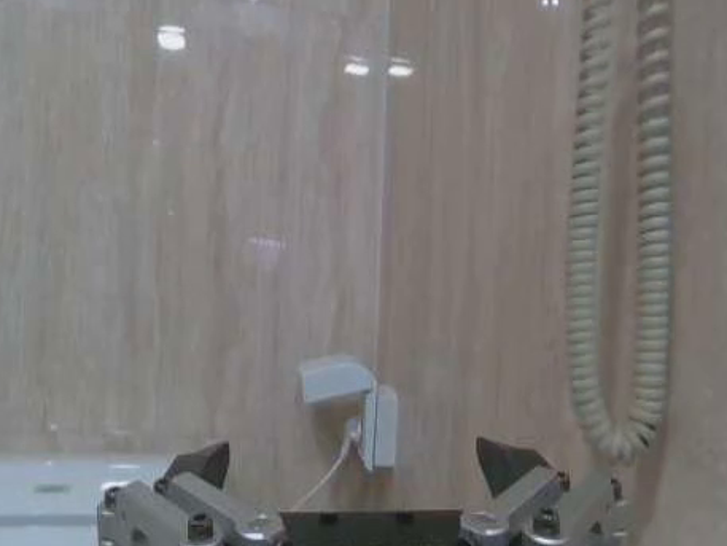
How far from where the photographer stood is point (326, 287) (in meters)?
0.915

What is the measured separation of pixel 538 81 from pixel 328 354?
54.8cm

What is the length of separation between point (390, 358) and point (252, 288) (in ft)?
0.840

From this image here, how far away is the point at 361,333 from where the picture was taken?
0.918 m

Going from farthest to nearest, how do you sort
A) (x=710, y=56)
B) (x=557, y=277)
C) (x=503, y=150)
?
(x=503, y=150)
(x=557, y=277)
(x=710, y=56)

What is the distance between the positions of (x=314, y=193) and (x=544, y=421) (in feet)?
1.930

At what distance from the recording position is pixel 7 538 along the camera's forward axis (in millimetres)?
494

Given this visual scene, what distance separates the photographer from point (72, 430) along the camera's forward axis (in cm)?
82.7

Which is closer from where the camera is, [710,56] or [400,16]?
[710,56]

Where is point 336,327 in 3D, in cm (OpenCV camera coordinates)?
(-4.6, 7.2, 91.2)

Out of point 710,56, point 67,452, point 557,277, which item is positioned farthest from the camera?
point 67,452

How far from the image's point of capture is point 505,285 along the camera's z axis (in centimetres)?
50.3

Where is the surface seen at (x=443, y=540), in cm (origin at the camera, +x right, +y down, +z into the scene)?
(2.0, 5.0, 12.7)

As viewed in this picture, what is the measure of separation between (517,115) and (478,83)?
10.1 centimetres

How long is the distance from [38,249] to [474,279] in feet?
2.344

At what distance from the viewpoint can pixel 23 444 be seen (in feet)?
2.654

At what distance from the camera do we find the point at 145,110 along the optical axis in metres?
0.883

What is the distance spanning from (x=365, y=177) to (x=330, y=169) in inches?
2.52

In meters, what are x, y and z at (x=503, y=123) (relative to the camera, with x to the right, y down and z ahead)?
(0.138, -0.110, 0.521)

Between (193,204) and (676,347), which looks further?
(193,204)

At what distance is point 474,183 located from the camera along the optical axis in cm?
57.9

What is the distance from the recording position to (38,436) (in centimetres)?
81.6

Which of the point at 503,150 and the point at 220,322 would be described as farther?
the point at 220,322
